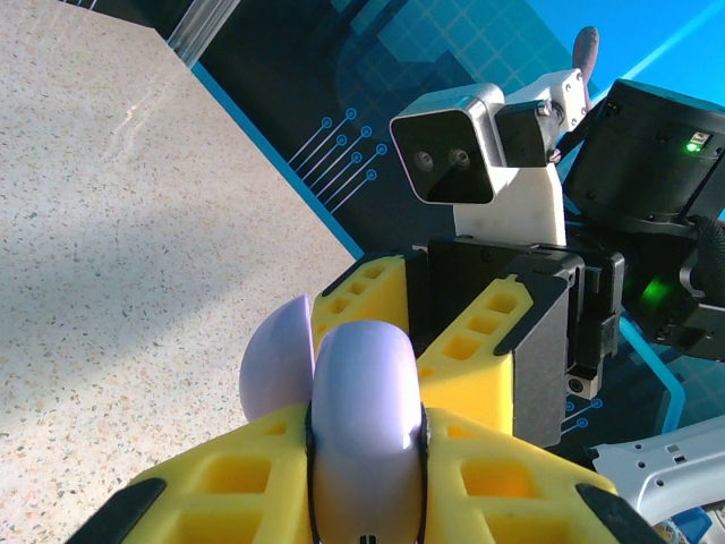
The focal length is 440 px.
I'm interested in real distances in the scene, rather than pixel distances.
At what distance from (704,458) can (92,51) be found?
29.09 inches

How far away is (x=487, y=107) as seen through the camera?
16.0 cm

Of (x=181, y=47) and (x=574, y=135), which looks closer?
(x=574, y=135)

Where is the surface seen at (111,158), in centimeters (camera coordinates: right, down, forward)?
(-24.0, -10.8, 41.9)

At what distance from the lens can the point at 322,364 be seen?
81 mm

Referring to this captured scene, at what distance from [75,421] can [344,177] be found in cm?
54.6

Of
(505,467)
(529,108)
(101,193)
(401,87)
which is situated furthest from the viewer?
(401,87)

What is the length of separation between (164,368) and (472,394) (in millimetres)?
266

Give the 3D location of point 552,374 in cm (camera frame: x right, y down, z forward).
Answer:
(6.2, 3.4, 14.3)

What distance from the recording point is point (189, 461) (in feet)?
0.220

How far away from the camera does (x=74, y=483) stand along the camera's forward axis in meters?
0.236

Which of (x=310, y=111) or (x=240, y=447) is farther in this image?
(x=310, y=111)

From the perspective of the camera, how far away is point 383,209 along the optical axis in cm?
72.0

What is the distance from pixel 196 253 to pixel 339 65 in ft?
1.350

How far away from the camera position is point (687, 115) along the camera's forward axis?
0.606ft

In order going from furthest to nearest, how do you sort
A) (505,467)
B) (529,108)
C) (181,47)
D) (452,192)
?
1. (181,47)
2. (452,192)
3. (529,108)
4. (505,467)

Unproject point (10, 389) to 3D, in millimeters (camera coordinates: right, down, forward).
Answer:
(-195, 65, 242)

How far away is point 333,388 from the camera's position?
0.248 feet

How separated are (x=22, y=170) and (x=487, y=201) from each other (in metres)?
0.353

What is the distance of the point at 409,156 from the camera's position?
0.185 meters

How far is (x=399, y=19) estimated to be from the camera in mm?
634

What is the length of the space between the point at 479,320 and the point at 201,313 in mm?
297

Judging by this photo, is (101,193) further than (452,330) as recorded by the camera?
Yes
